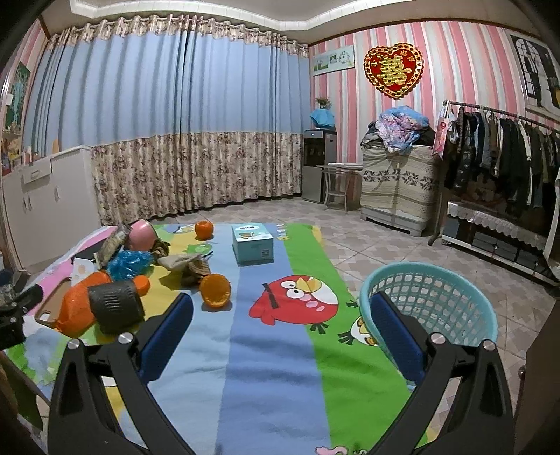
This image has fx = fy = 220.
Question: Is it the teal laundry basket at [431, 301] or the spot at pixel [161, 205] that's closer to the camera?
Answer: I'd say the teal laundry basket at [431, 301].

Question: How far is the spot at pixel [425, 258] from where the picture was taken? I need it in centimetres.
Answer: Its depth is about 135.9 cm.

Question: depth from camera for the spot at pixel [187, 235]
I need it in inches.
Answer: Approximately 20.7 in.

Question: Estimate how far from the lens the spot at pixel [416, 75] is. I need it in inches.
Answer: Close to 61.2 in.

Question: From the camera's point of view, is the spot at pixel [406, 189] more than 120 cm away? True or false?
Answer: true

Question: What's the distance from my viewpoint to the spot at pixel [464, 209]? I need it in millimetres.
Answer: It's about 1337 mm away.

